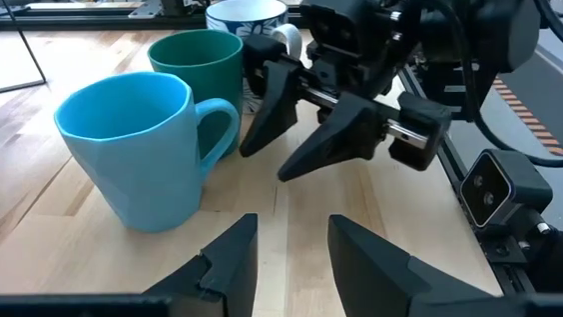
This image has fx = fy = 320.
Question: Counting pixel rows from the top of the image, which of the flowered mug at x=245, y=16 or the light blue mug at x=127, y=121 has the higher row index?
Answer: the light blue mug

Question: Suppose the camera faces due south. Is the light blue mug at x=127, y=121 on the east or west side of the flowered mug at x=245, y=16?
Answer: east

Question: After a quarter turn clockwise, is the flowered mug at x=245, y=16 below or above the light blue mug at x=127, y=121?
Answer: below

